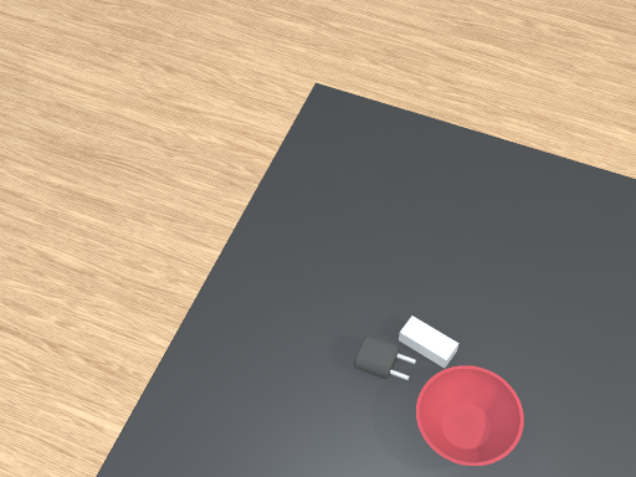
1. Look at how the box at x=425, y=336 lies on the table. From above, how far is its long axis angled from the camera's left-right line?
About 35°
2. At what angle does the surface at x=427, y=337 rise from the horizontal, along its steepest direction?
About 0°
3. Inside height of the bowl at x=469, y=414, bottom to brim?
About 1.1 inches
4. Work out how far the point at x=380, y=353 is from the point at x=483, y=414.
About 4.5 inches
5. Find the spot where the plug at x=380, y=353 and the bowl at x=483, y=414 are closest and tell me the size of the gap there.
About 1.1 inches
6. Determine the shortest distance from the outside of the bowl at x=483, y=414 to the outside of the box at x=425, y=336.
About 0.8 inches
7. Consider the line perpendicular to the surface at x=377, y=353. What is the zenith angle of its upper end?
About 1°
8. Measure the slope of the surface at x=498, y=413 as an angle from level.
About 44°
